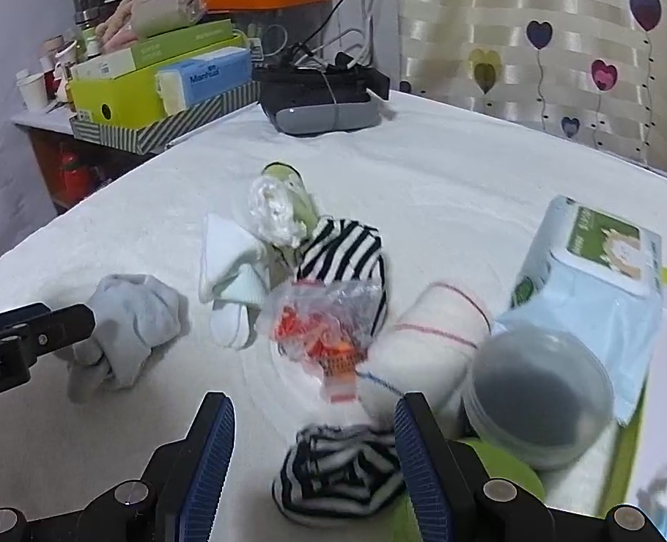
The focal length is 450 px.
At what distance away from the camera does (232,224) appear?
0.886 ft

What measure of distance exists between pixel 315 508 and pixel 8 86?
1191 millimetres

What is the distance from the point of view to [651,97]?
1.832ft

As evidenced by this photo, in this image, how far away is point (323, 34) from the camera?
85.7cm

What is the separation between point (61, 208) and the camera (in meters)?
1.09

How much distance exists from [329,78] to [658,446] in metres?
0.50

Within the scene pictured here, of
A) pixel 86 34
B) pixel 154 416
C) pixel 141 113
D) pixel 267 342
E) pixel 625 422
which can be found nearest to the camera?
pixel 625 422

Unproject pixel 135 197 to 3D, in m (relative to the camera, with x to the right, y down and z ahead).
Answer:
(-0.205, -0.078, 0.435)

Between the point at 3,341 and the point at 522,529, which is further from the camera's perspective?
the point at 3,341

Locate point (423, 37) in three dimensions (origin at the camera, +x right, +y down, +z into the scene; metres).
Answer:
(0.142, -0.360, 0.623)

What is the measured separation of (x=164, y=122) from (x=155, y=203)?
193 millimetres

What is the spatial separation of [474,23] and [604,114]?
255 mm

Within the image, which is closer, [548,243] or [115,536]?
[115,536]

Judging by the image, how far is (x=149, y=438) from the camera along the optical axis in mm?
222

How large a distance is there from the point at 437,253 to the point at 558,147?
0.926 feet

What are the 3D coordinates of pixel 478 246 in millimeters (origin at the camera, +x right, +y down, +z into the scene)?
(115, -20, 346)

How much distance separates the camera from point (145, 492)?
0.07 m

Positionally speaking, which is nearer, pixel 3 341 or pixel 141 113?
pixel 3 341

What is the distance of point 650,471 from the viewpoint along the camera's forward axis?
0.18m

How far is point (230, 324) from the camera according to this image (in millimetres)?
270

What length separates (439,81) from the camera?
66.9cm

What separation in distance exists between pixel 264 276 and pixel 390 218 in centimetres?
14.9

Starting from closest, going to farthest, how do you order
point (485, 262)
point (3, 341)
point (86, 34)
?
point (3, 341), point (485, 262), point (86, 34)
